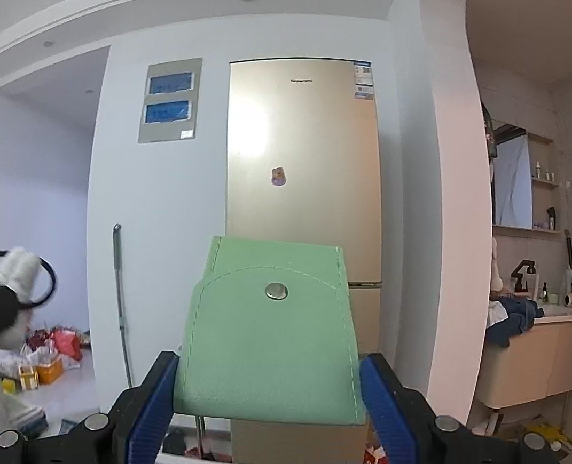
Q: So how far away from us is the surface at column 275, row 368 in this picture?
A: 0.11 metres
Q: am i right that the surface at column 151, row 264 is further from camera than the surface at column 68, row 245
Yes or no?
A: no
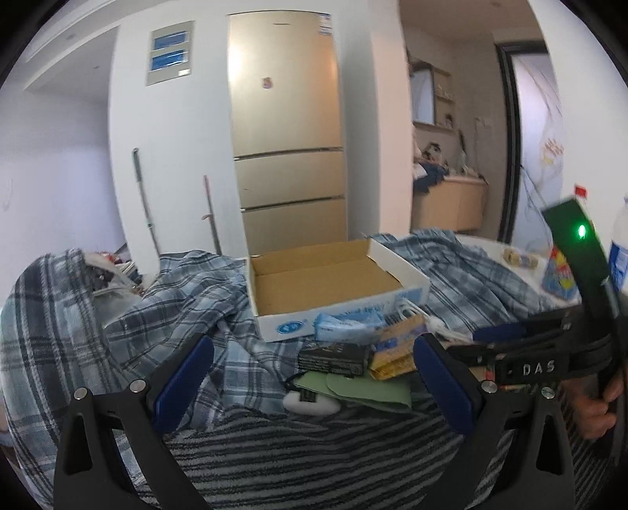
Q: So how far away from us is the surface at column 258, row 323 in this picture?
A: 0.26 metres
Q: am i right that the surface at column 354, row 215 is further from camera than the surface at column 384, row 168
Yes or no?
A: yes
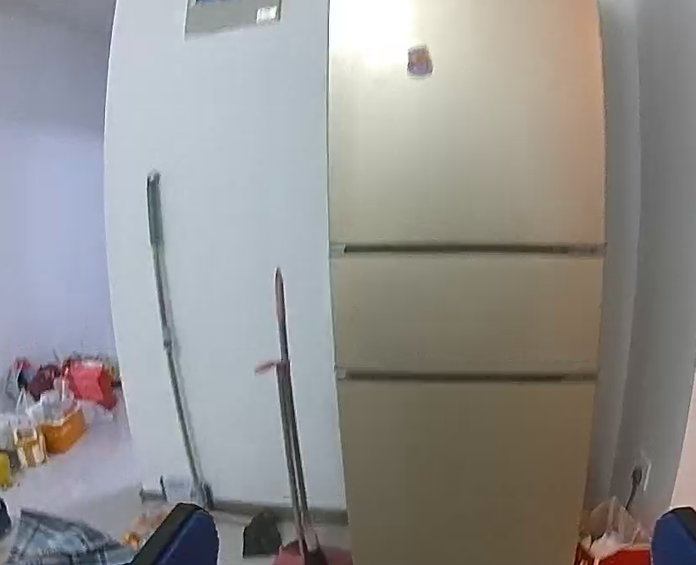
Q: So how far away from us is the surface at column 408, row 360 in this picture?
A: 1.00 metres
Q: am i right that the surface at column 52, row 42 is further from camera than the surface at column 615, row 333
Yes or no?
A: yes
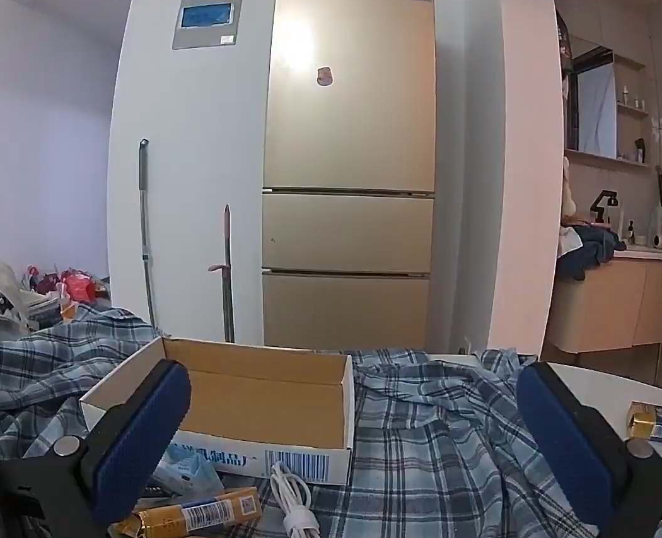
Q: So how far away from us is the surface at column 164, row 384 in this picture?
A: 0.09 metres
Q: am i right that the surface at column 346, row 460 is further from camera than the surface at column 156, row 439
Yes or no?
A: yes
